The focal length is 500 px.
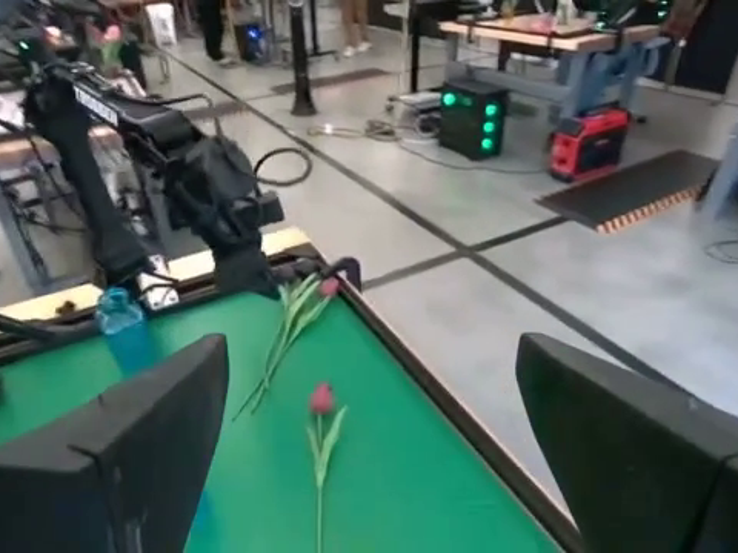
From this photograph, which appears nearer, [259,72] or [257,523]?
[257,523]

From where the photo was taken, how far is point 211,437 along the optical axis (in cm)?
9.0

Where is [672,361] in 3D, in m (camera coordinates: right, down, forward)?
(1.141, 0.323, 1.988)

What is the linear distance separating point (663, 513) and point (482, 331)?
82.53 inches

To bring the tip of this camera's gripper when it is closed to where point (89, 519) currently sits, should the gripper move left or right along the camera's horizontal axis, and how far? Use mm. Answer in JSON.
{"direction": "left", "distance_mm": 31}

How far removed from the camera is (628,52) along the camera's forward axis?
331.2 cm

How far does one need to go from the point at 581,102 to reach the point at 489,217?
101.6cm

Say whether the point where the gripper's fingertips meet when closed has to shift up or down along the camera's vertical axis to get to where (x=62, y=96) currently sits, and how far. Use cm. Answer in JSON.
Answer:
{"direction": "up", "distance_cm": 26.3}

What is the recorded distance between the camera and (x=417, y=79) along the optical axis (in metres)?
4.63

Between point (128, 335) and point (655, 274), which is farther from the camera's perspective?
point (655, 274)

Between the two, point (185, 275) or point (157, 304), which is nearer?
point (157, 304)

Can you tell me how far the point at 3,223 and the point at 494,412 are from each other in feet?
6.49

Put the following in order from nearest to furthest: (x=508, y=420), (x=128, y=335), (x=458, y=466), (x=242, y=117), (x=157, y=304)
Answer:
(x=458, y=466) → (x=128, y=335) → (x=157, y=304) → (x=508, y=420) → (x=242, y=117)

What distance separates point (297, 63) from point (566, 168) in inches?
101.69

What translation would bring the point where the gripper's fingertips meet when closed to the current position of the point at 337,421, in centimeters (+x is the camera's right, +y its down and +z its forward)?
(-4.4, 17.6, 55.5)

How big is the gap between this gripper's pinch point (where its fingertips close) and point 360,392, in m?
0.65

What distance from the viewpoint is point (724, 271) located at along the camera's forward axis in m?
2.48

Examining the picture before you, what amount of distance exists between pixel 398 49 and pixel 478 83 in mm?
3116

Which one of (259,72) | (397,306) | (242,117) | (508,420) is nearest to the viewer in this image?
(508,420)

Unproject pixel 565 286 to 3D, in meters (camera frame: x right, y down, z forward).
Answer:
(0.894, 0.046, 2.383)

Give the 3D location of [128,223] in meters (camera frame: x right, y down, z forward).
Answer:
(-0.410, -0.090, 0.814)

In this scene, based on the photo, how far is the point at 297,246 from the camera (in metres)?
1.05

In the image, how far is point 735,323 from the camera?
85.36 inches

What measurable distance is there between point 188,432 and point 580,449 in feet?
0.22

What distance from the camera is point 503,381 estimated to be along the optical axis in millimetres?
1885

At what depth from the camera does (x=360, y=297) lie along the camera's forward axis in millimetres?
898

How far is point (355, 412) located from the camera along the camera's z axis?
709mm
